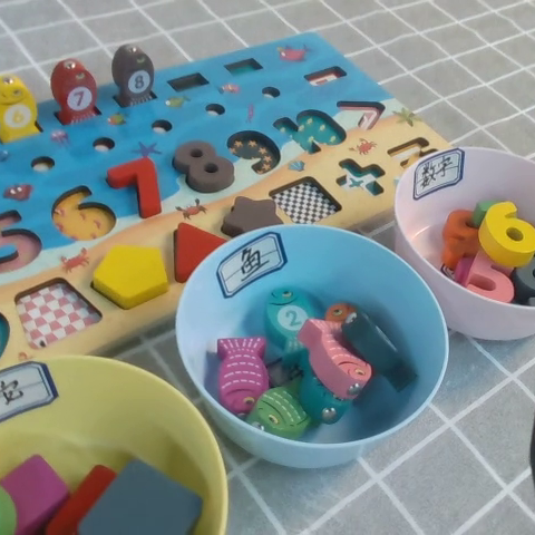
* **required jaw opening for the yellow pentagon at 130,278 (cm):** 3
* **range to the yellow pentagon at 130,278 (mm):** 334
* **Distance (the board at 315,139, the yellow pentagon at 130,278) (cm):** 16
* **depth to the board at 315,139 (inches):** 17
